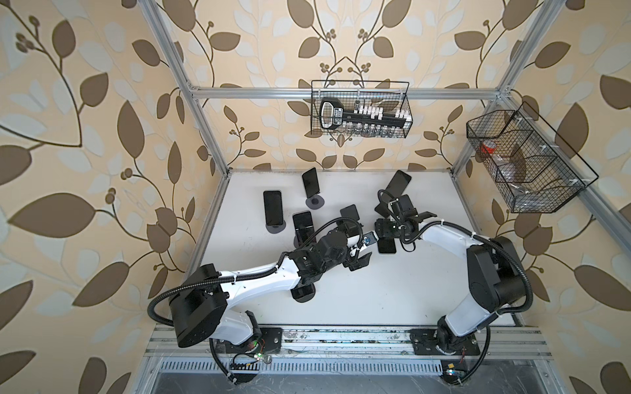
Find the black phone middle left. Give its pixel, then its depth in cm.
(303, 224), 88.9 cm
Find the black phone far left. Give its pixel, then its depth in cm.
(273, 204), 95.3 cm
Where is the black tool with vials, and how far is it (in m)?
(332, 114), 0.857 m
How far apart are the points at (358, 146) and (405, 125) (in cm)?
31.8
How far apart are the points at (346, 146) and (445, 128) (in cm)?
44.6
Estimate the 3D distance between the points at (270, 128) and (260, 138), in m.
0.086
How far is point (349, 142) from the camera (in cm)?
113.5
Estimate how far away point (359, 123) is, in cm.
88.9
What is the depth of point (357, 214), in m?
0.955
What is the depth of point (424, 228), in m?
0.624
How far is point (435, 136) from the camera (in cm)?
111.0
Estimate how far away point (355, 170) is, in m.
1.272
